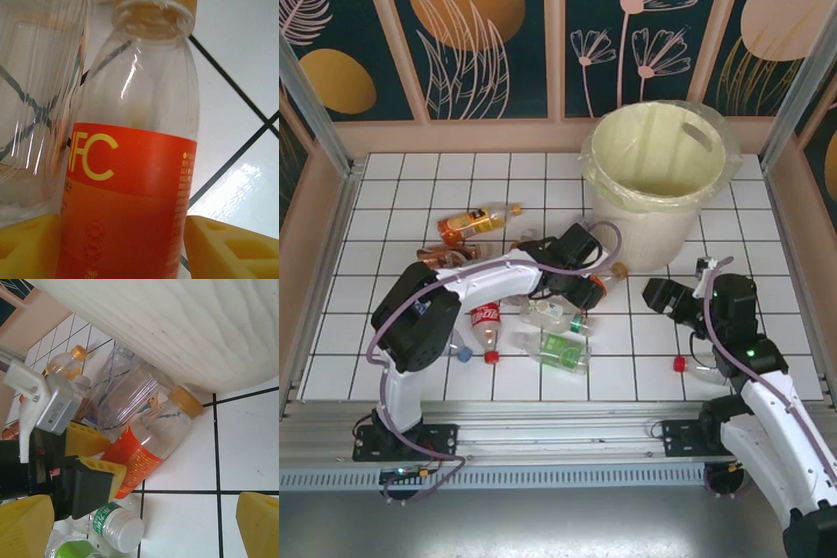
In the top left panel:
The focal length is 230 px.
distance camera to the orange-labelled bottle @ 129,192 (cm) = 8
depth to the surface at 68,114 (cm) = 13
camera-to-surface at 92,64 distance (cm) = 14
